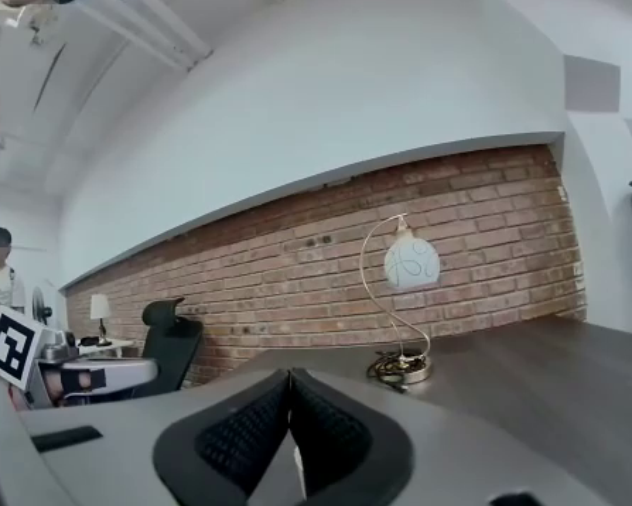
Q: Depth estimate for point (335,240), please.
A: 87.9 centimeters from the camera.
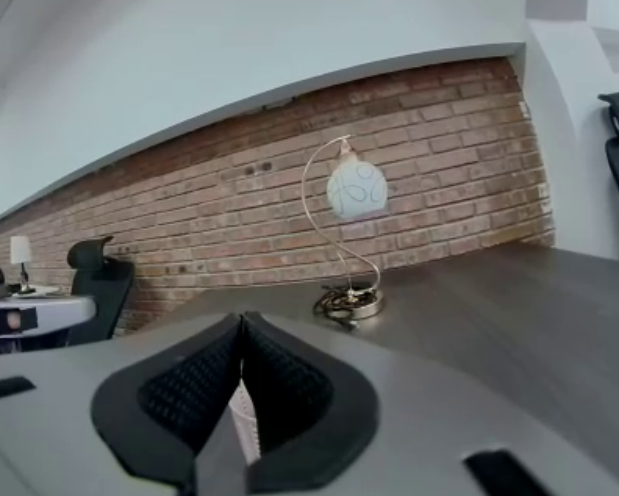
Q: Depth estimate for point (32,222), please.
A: 110.0 centimeters from the camera.
